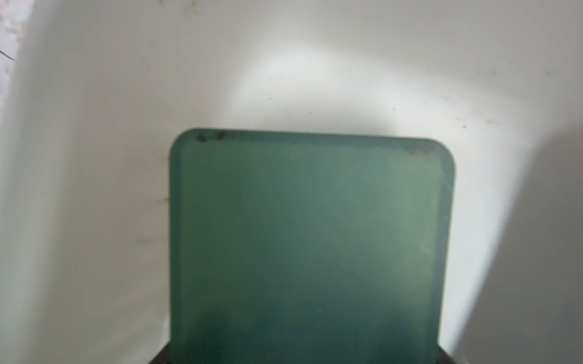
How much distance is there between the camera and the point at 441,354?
0.063 metres

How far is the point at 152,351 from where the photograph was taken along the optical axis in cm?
14.6

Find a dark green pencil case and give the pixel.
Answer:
(306, 244)

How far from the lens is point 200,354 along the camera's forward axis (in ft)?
0.206

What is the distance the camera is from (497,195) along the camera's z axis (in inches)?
3.40

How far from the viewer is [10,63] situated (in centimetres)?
20.5

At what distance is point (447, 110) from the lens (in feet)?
0.288

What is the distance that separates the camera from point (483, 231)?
0.089m

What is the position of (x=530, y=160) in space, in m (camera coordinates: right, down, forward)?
(0.069, -0.006, 0.081)

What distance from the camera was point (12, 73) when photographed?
0.679 ft
